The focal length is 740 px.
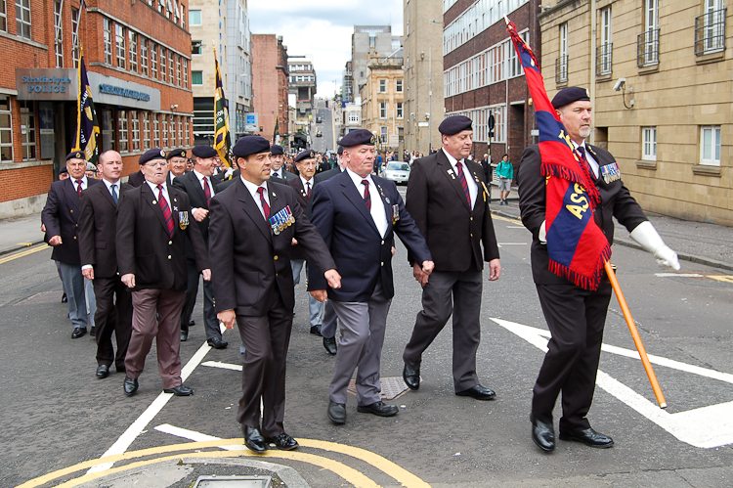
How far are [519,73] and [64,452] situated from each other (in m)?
36.3

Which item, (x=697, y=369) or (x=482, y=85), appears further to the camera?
(x=482, y=85)

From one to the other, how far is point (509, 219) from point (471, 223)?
1824 cm

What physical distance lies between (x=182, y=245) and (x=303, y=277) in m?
6.27

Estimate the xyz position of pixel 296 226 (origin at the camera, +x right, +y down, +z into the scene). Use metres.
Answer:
(-0.50, -0.13, 5.30)

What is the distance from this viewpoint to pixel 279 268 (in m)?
5.11

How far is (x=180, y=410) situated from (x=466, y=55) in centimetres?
4869

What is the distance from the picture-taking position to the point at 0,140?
25.3m

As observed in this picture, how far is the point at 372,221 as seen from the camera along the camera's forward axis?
5633mm

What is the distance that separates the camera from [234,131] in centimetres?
7156

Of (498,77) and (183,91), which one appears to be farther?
(183,91)

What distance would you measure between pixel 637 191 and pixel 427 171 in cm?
2006

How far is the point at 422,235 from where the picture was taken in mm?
5988

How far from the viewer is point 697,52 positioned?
1972cm

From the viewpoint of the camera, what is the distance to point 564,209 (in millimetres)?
4723

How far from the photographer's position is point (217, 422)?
5.62 m

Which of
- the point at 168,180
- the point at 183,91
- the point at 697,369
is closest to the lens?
the point at 697,369

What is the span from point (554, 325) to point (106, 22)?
36.3 m

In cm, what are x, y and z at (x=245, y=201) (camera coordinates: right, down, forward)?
(-83, -29, 506)

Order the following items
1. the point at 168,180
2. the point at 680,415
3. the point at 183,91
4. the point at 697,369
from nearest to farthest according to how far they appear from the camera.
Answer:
1. the point at 680,415
2. the point at 697,369
3. the point at 168,180
4. the point at 183,91

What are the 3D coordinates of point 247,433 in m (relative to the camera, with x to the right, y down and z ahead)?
(-0.81, 1.29, 5.01)

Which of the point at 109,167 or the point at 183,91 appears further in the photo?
the point at 183,91

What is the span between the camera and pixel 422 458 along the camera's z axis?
482cm
